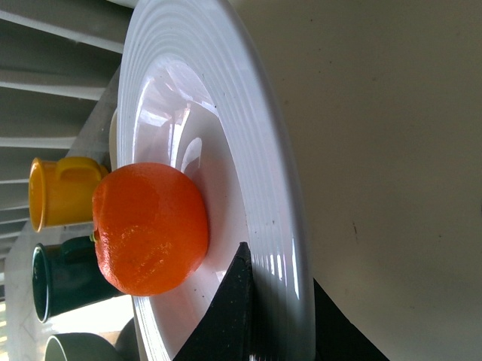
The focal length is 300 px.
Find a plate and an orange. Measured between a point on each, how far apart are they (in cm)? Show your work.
Plate: pixel (199, 113), depth ≈ 16.2 cm
Orange: pixel (149, 210), depth ≈ 13.8 cm
Gap in the image plane ≈ 5.5 cm
Depth gap = 16.2 - 13.8 = 2.4 cm
Straight-line distance = √(gap in the image plane² + depth gap²) = √(5.5² + 2.4²) = 6.0 cm
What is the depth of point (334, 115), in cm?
13.0
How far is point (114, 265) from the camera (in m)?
0.141
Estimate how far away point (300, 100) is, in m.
0.142
